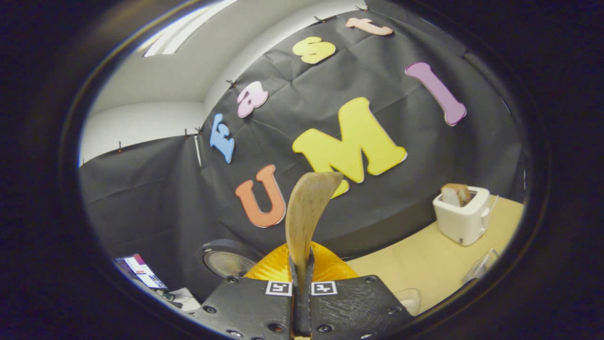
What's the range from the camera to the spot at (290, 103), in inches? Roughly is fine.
About 25in
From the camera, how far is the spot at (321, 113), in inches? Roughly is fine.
About 22in
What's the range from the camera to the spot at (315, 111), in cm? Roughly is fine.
About 57cm
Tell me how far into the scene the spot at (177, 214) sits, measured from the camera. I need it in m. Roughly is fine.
About 0.83m
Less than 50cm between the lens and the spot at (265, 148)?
Nope
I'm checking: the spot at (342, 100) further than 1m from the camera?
Nope
